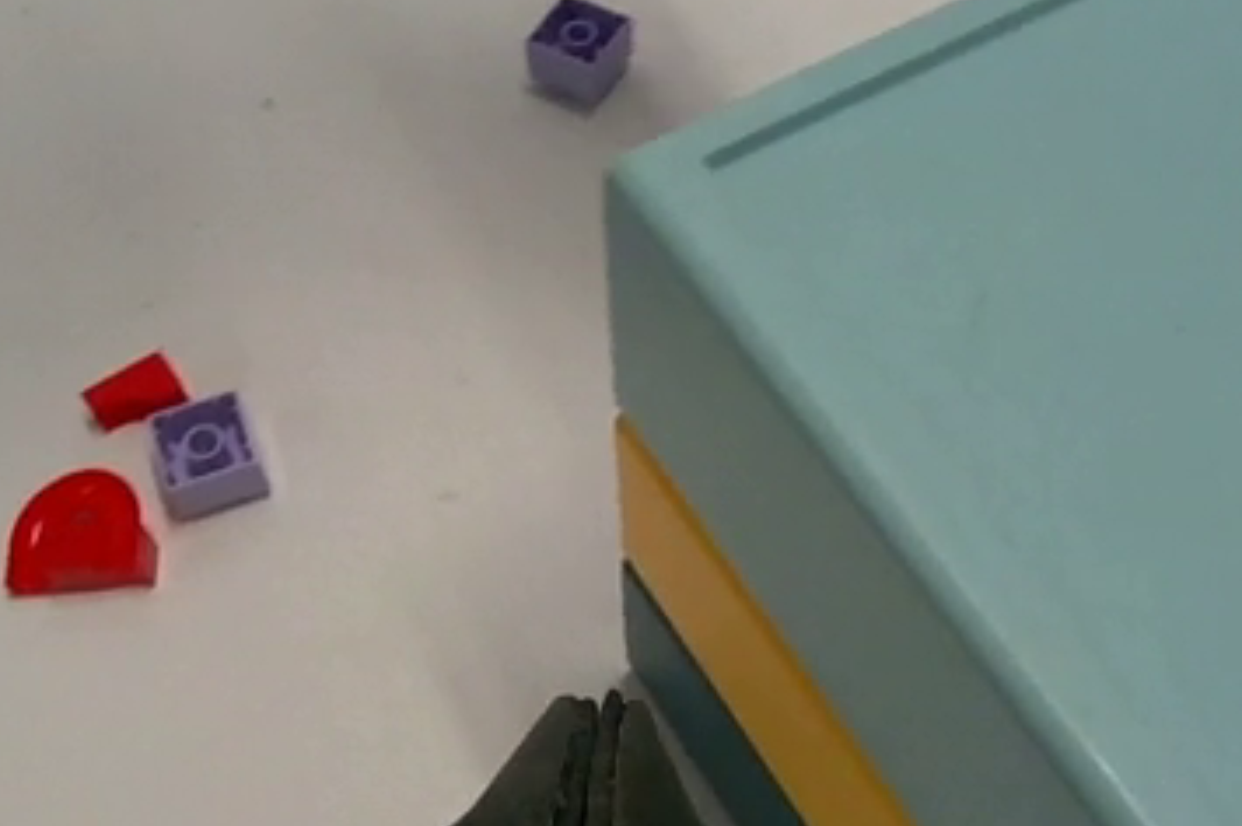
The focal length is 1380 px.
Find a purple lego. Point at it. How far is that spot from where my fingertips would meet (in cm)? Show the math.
Where the fingertips would meet: at (600, 733), depth ≈ 14.9 cm
Purple lego: at (582, 43), depth ≈ 54.0 cm
Forward = object depth − fingertip depth = 54.0 − 14.9 = 39.1 cm
Right of the fingertips ≈ -2.4 cm
Down from the fingertips ≈ -22.8 cm
Total distance = √(forward² + right² + down²) = √(39.1² + (-2.4)² + (-22.8)²) = 45.3 cm
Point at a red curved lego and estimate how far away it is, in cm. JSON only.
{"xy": [78, 533], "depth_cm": 45.4}
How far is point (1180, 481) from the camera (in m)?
0.21
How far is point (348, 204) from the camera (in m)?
0.53
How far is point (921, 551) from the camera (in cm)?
20.7
